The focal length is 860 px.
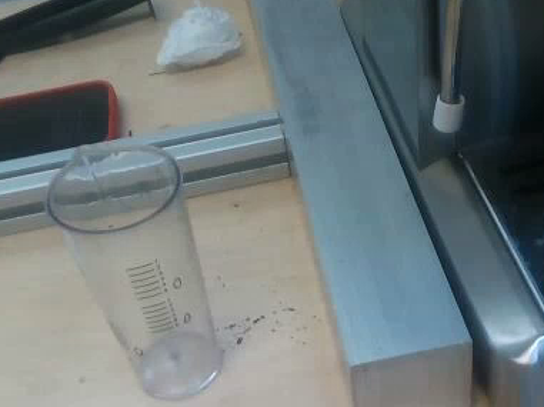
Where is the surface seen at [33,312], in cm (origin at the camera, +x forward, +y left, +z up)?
(45.5, 12.3, -5.6)

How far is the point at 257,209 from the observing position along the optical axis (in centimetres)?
49.2

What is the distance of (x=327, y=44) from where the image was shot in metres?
0.51

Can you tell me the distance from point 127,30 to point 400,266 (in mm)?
360

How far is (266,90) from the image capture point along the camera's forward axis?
0.57m

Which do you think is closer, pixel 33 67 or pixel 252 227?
pixel 252 227

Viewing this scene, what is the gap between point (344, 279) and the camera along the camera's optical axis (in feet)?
1.22

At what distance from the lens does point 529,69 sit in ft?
1.28

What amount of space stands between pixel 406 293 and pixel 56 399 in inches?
6.86

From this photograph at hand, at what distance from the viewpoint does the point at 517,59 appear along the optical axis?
1.269ft

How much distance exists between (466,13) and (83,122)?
274 mm

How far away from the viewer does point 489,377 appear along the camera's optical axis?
1.129 ft

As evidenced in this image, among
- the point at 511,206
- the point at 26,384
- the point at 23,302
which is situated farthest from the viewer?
the point at 23,302

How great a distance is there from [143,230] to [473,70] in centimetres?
16.3

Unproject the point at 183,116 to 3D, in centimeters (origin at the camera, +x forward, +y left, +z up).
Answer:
(56.7, 5.6, 5.5)

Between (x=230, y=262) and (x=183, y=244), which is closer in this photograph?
(x=183, y=244)

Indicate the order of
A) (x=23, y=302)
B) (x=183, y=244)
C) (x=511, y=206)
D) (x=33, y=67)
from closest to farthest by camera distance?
(x=183, y=244) → (x=511, y=206) → (x=23, y=302) → (x=33, y=67)

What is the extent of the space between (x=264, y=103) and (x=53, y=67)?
0.16 meters

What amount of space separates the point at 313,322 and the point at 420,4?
15.7 centimetres

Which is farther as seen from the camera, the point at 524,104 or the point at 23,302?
the point at 23,302

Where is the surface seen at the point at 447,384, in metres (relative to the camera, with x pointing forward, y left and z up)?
(0.353, -0.073, -0.076)

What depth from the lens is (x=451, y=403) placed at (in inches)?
14.25

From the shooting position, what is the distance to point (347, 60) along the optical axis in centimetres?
49.5
